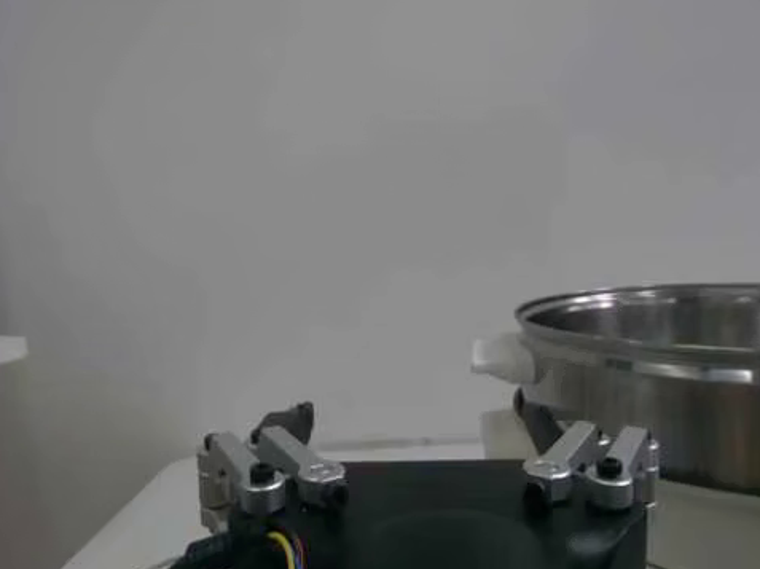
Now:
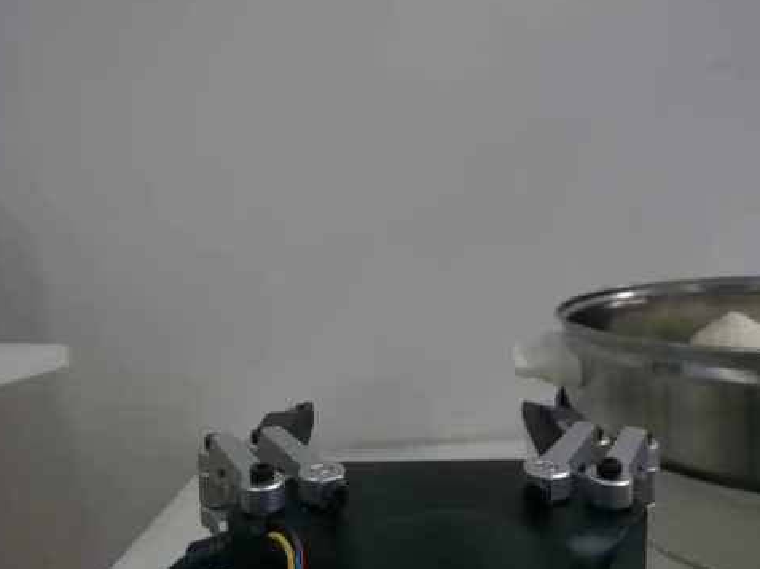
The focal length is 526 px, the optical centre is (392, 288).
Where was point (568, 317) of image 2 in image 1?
[527, 319]
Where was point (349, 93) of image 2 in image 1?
[324, 92]
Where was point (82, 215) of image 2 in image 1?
[48, 207]
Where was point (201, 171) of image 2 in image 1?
[173, 165]
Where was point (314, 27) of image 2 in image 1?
[290, 26]
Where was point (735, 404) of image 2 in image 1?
[680, 399]
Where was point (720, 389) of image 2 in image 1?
[666, 385]
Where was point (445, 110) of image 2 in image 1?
[418, 113]
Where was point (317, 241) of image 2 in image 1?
[289, 239]
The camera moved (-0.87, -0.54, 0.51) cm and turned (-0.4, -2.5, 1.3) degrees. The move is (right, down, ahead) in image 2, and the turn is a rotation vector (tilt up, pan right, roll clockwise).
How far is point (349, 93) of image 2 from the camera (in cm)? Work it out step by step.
In image 1: (324, 92)
Lens distortion: small
Corrected for the turn = (324, 92) rotated by (0.4, 2.5, -1.3) degrees = (343, 90)
Shift in x = 343 - 349 = -6 px, too small to triangulate
Depth ≈ 67.2 cm
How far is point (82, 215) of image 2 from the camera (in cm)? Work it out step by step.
In image 1: (48, 207)
Lens distortion: small
Corrected for the turn = (48, 207) rotated by (0.4, 2.5, -1.3) degrees = (78, 213)
Shift in x = 78 - 82 = -4 px, too small to triangulate
Depth ≈ 71.6 cm
